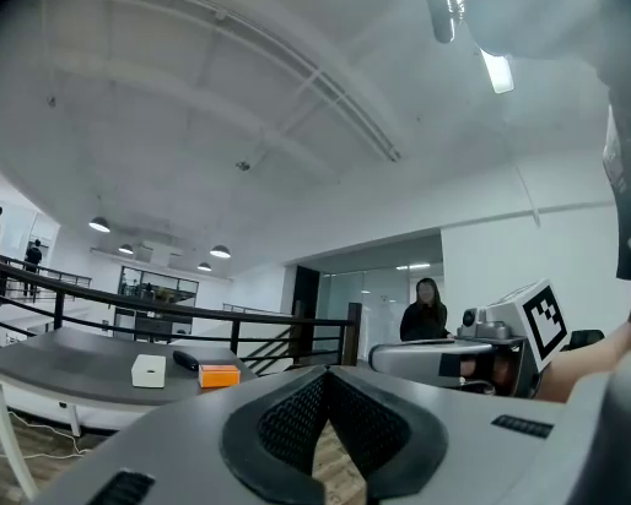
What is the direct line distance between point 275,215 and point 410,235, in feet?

Point 410,235 lies at a distance from point 275,215 of about 12.2 feet.

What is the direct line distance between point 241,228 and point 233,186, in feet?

Point 233,186 lies at a distance from point 241,228 of about 6.7 feet.

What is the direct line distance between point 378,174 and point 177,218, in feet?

Point 177,218 lies at a distance from point 378,174 of about 19.5 feet.

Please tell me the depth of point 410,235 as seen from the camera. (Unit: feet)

In camera coordinates, point 410,235 has a depth of 7.4 feet.

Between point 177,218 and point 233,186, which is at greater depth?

Between point 177,218 and point 233,186, the more distant from the lens is point 177,218.

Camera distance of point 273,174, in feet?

Point 273,174 appears at a camera distance of 11.9 feet.

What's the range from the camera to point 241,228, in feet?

In this image, the depth of point 241,228 is roughly 19.1 feet.

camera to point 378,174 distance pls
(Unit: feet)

From where the picture was taken, point 378,174 is about 9.2 feet away.

